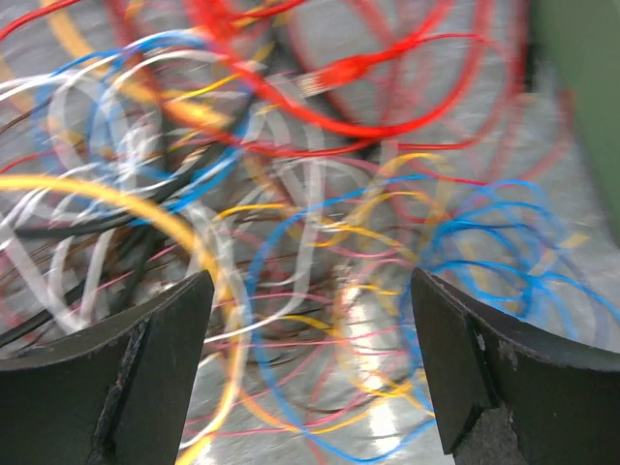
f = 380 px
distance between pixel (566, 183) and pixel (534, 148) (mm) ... 34
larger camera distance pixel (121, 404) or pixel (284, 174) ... pixel (284, 174)
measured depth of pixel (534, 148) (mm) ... 263
